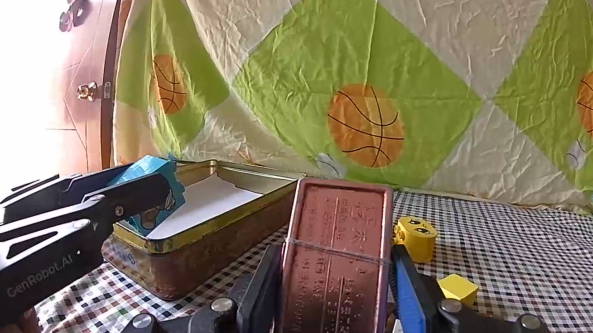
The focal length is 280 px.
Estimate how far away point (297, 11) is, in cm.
50.2
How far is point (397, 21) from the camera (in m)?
0.472
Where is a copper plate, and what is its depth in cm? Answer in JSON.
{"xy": [332, 307], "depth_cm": 9.5}
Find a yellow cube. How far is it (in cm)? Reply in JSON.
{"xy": [455, 287], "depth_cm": 19.3}
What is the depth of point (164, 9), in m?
0.549
